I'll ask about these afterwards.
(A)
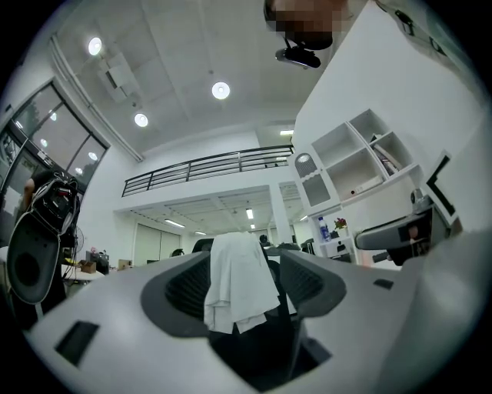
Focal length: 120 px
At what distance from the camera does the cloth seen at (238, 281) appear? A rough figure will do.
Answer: 37 cm
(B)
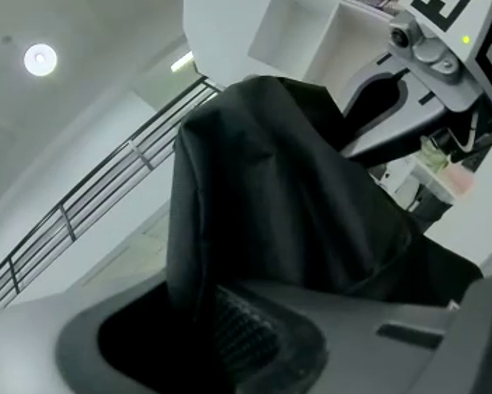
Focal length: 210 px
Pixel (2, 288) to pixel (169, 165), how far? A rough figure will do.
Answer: 378 cm
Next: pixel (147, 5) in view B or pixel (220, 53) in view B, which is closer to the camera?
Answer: Pixel (220, 53) in view B
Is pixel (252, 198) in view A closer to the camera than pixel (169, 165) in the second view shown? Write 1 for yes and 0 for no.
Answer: 0
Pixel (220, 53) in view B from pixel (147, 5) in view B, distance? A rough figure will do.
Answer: 253 cm
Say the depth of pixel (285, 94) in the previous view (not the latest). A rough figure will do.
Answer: 320 cm
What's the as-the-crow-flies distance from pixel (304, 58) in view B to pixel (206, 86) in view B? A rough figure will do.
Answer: 241 cm
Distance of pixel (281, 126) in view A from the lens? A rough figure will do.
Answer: 392 cm
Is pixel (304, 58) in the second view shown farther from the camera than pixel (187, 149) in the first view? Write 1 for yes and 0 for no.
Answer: 0
